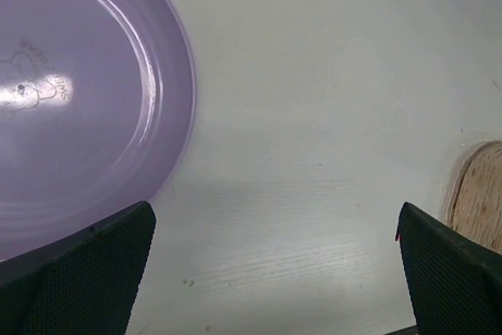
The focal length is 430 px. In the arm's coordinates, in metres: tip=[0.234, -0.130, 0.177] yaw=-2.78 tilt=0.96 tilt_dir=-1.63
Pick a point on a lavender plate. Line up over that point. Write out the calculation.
Lavender plate: at (69, 67)
Where the gripper would land: (167, 178)
Error right in the picture ~ -0.056 m
Error up in the picture ~ 0.069 m
Picture right, in the arm's axes = (cos(yaw), sin(yaw)) = (cos(-2.78), sin(-2.78)) = (-0.935, -0.354)
Picture up, in the arm's axes = (-sin(yaw), cos(yaw)) = (0.354, -0.935)
Move = error right * picture right + error up * picture up = -0.056 * (-0.935, -0.354) + 0.069 * (0.354, -0.935) = (0.077, -0.045) m
New position = tip + move = (0.234, -0.130) + (0.077, -0.045) = (0.311, -0.175) m
Length of the move = sqrt(0.077**2 + (-0.045)**2) = 0.089 m
Already lined up (within 0.02 m)? 0.089 >= 0.02, so no
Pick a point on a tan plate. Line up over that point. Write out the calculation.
Tan plate: at (494, 208)
Where the gripper would land: (167, 178)
Error right in the picture ~ 0.362 m
Error up in the picture ~ -0.046 m
Picture right, in the arm's axes = (cos(yaw), sin(yaw)) = (cos(-2.78), sin(-2.78)) = (-0.935, -0.354)
Picture up, in the arm's axes = (-sin(yaw), cos(yaw)) = (0.354, -0.935)
Move = error right * picture right + error up * picture up = 0.362 * (-0.935, -0.354) + (-0.046) * (0.354, -0.935) = (-0.355, -0.085) m
New position = tip + move = (0.234, -0.130) + (-0.355, -0.085) = (-0.121, -0.215) m
Length of the move = sqrt((-0.355)**2 + (-0.085)**2) = 0.365 m
Already lined up (within 0.02 m)? 0.365 >= 0.02, so no
